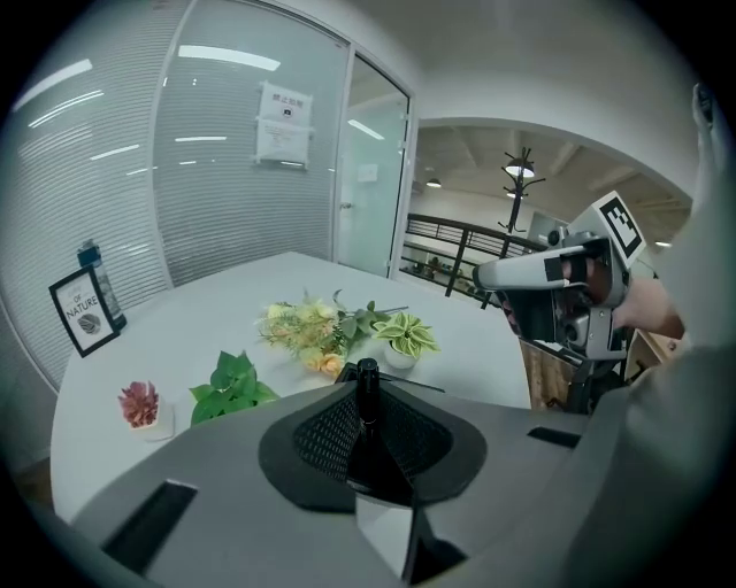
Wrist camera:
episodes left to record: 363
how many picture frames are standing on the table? There is one picture frame on the table.
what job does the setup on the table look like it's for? arranging flowers and plants
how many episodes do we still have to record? There are 363 episodes left to record.
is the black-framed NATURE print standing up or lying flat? standing upright
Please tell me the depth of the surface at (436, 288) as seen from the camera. Approximately 85.8 in
